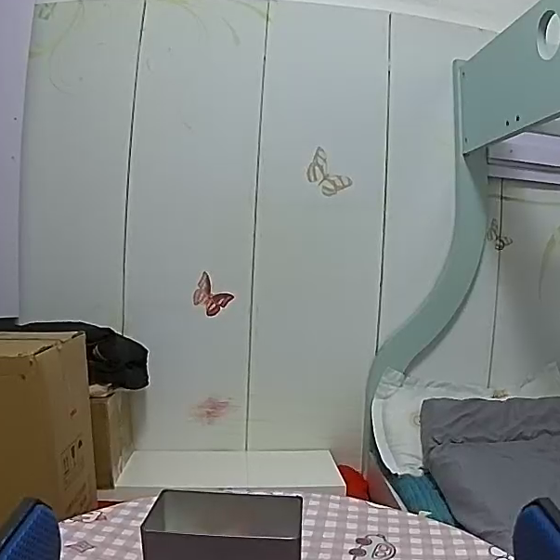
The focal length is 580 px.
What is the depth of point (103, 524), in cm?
60.7
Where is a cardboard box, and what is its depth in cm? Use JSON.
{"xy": [109, 403], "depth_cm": 145.6}
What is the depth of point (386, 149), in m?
1.694
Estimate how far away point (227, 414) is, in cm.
178.1
